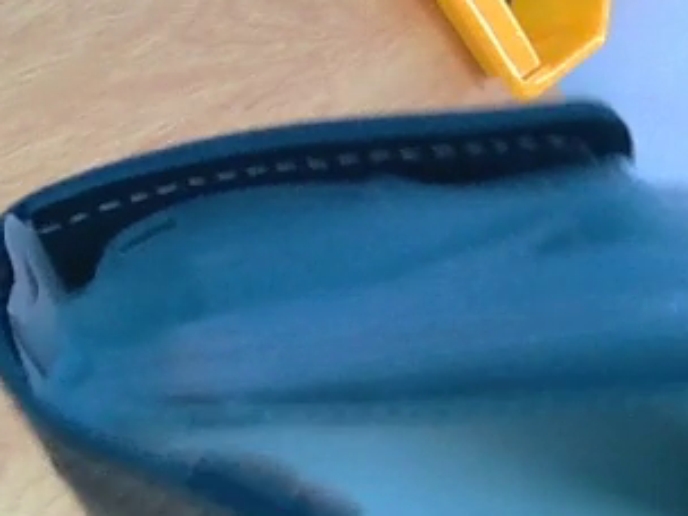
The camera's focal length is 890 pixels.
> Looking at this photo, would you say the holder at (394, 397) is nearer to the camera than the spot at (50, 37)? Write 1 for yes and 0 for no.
1
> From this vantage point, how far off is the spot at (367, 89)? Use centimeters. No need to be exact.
49 cm.
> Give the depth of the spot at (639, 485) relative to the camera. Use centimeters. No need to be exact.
8 cm.
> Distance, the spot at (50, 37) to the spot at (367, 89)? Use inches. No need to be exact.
8 in.
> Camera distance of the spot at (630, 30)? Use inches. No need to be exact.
27 in.
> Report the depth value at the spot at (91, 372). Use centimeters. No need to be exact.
7 cm.
